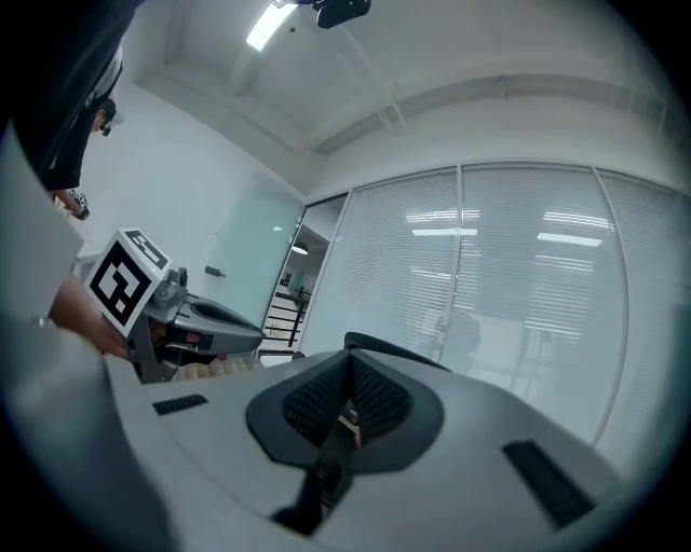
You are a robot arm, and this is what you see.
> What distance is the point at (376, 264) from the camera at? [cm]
Its depth is about 116.7 centimetres.
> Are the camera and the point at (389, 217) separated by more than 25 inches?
yes
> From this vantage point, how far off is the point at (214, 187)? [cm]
Estimated at 134.4 centimetres.
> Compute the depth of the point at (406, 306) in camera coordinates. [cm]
Looks like 93.6 centimetres.
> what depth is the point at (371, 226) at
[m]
It's 1.303 metres away.
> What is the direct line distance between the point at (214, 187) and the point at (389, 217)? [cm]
The distance is about 184.0 centimetres.
